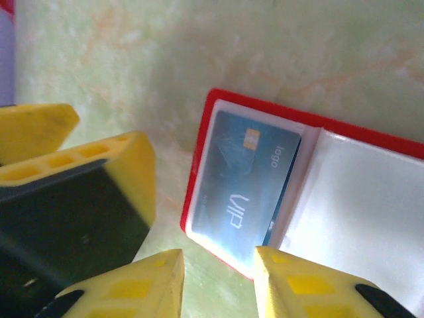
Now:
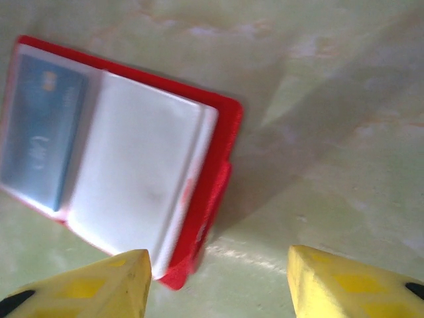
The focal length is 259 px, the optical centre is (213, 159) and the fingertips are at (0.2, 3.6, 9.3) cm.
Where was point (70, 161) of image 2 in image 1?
[275, 225]
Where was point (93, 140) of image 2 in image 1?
[304, 206]
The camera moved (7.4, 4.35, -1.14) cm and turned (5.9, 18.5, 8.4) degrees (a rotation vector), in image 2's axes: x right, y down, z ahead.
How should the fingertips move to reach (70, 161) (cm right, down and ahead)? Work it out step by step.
Same point in image 1: (275, 225)
Lens distortion: small
With the camera's turn undone = (275, 225) rotated by (-5.9, -18.5, -8.4) degrees = (202, 248)
Disparity in x = 202 - 70 = 132 px
Pixels from centre = 202 - 213 = -11 px
Depth = (focal length * move right - pixels from centre * move ahead) / disparity = (259 * 7.4 - (-11) * (-1.14)) / 132 = (1916.6 - 12.54) / 132 = 1904.06 / 132 = 14.4 cm
Right of the camera = (x - centre x) * depth / focal length = (70 - 213) * 14.4 / 259 = -8.0 cm
Down from the camera = (y - centre y) * depth / focal length = (161 - 159) * 14.4 / 259 = 0.1 cm
Offset = (right, down, depth) - fingertips = (-8.0, 0.1, 14.4) - (0.2, 3.6, 9.3) = (-8.2, -3.5, 5.1) cm
Would the fingertips close on that exact spot? no
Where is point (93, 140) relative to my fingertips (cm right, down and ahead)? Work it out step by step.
Same point in image 1: (304, 206)
Lens distortion: small
With the camera's turn undone = (304, 206) rotated by (-5.9, -18.5, -8.4) degrees = (226, 223)
Disparity in x = 226 - 93 = 133 px
Pixels from centre = 226 - 213 = 13 px
Depth = (focal length * move right - pixels from centre * move ahead) / disparity = (259 * 7.4 - 13 * (-1.14)) / 133 = (1916.6 - (-14.82)) / 133 = 1931.42 / 133 = 14.5 cm
Right of the camera = (x - centre x) * depth / focal length = (93 - 213) * 14.5 / 259 = -6.7 cm
Down from the camera = (y - centre y) * depth / focal length = (140 - 159) * 14.5 / 259 = -1.1 cm
Offset = (right, down, depth) - fingertips = (-6.7, -1.1, 14.5) - (0.2, 3.6, 9.3) = (-6.9, -4.7, 5.2) cm
Would the fingertips close on that exact spot? no
